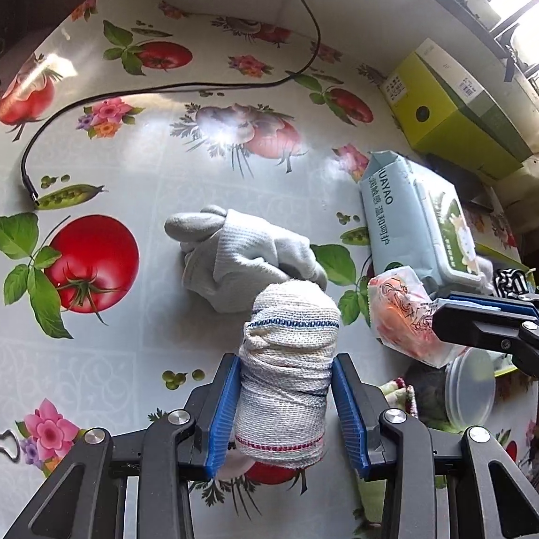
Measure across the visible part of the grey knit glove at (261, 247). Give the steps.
Actual size ≈ 7.2 cm
Opposite edges: (184, 269), (305, 236)
Size in pixels = sqrt((305 - 184)^2 + (269 - 236)^2) = 125 px
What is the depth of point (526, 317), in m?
0.096
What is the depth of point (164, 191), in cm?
18.8
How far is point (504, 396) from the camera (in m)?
0.297
